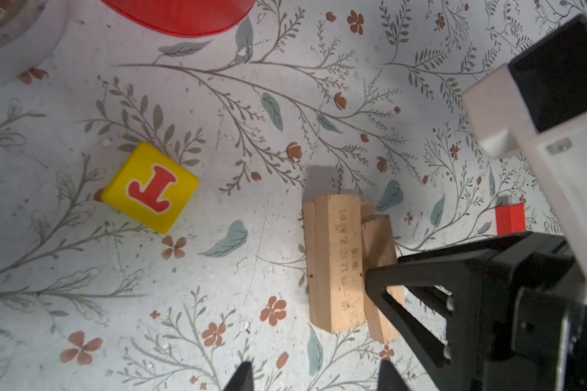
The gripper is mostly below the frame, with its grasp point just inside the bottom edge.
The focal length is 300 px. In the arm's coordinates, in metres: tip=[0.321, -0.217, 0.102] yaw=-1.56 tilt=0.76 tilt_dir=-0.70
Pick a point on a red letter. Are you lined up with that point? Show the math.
Red letter: pixel (164, 178)
Where the gripper would land if lowered vertically: (227, 317)
Offset right in the image ≈ -0.037 m
Offset up in the image ≈ 0.066 m
Image right, in the arm's axes = (cos(yaw), sin(yaw)) = (cos(-1.56), sin(-1.56)) = (0.011, -1.000)
Image up, in the arm's axes = (-sin(yaw), cos(yaw)) = (1.000, 0.011)
Move = offset right × image right + offset up × image up = -0.037 × (0.011, -1.000) + 0.066 × (1.000, 0.011) = (0.066, 0.038) m
Goal = tip + move = (0.321, -0.217) + (0.066, 0.038) = (0.387, -0.179) m
Distance to move = √(0.066² + 0.038²) = 0.076 m
Lined up (within 0.02 m)? 0.076 ≥ 0.02, so no
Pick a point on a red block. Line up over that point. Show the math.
Red block: pixel (508, 213)
Where the gripper would land if lowered vertically: (227, 317)
Offset right in the image ≈ 0.287 m
Offset up in the image ≈ 0.063 m
Image right, in the arm's axes = (cos(yaw), sin(yaw)) = (cos(-1.56), sin(-1.56)) = (0.011, -1.000)
Image up, in the arm's axes = (-sin(yaw), cos(yaw)) = (1.000, 0.011)
Move = offset right × image right + offset up × image up = 0.287 × (0.011, -1.000) + 0.063 × (1.000, 0.011) = (0.066, -0.286) m
Goal = tip + move = (0.321, -0.217) + (0.066, -0.286) = (0.387, -0.503) m
Distance to move = √(0.066² + (-0.286)²) = 0.294 m
Lined up to begin with (within 0.02 m)? 0.294 ≥ 0.02, so no
